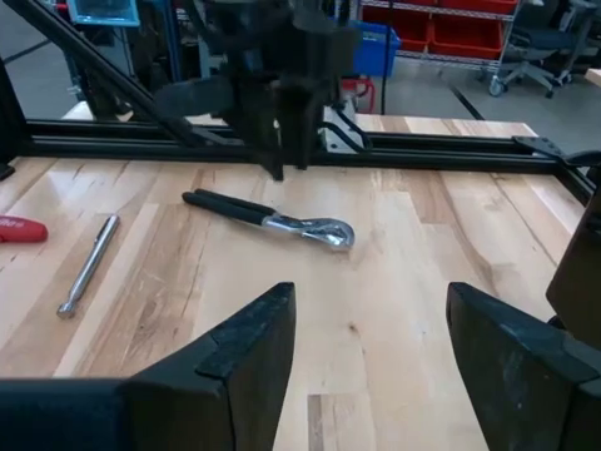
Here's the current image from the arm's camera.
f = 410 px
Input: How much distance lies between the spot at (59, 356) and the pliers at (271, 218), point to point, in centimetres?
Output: Straight line: 21.3 centimetres.
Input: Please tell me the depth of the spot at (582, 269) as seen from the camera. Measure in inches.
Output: Depth: 9.9 inches.
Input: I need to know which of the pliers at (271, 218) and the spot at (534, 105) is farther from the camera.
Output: The spot at (534, 105), by depth.
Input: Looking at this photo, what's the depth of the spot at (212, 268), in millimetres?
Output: 383 millimetres, roughly.
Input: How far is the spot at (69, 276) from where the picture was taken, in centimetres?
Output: The spot at (69, 276) sits about 37.4 centimetres away.
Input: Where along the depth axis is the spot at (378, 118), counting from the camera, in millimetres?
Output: Maybe 676 millimetres.
